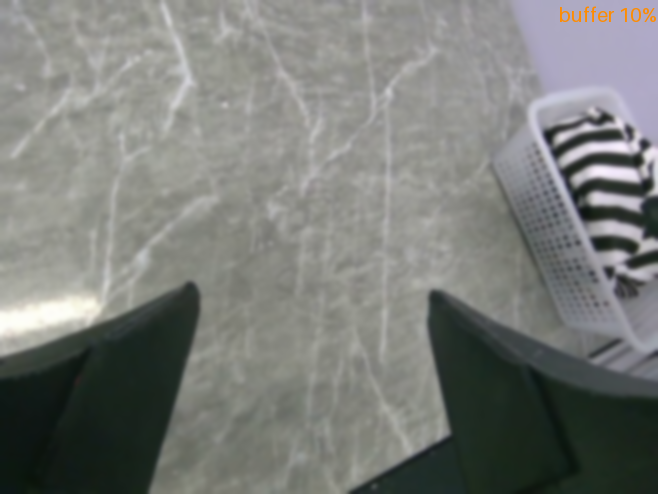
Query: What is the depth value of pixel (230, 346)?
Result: 14.5in.
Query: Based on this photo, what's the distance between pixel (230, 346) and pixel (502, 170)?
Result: 17.9in.
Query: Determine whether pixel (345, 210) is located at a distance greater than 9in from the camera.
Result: Yes.
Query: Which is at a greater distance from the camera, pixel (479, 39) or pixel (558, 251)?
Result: Pixel (479, 39).
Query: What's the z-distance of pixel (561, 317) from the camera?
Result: 23.1in.
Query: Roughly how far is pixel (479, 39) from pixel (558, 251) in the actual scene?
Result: 15.2in.
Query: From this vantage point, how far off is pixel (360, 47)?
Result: 21.3in.
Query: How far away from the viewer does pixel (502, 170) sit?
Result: 23.0in.
